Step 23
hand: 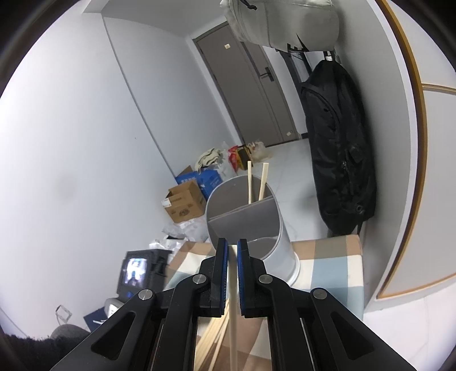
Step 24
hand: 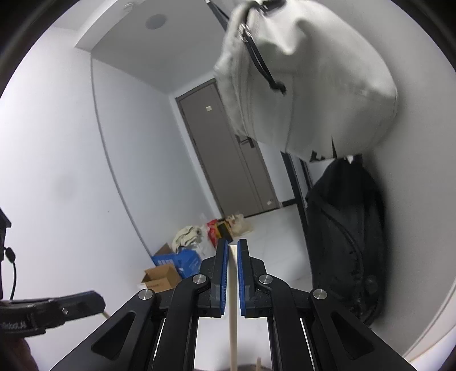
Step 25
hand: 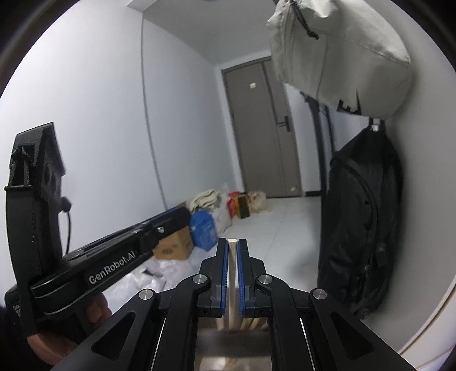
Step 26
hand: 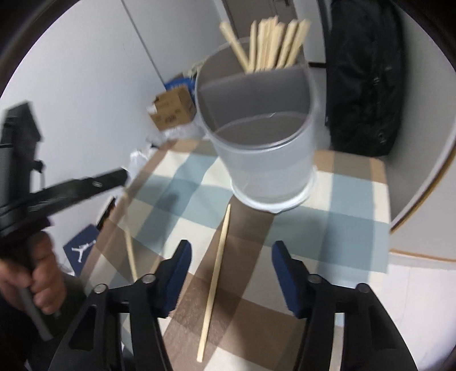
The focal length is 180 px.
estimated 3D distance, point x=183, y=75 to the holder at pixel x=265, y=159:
151.4 cm
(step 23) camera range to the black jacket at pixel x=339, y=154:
29.7 cm
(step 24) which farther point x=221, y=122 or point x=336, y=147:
Point x=221, y=122
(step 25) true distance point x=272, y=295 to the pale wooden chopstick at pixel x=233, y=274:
5.0 cm
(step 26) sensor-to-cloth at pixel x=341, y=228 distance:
16.6 cm
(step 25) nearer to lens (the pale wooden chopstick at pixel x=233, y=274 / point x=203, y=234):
The pale wooden chopstick at pixel x=233, y=274
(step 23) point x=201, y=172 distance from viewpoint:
151.8 cm
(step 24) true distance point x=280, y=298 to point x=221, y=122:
237.1 cm
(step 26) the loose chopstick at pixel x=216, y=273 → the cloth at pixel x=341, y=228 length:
14.9 cm
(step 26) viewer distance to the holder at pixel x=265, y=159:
13.2 cm
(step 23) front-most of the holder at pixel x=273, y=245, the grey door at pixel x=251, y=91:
The holder
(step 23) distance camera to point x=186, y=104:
168.8 cm
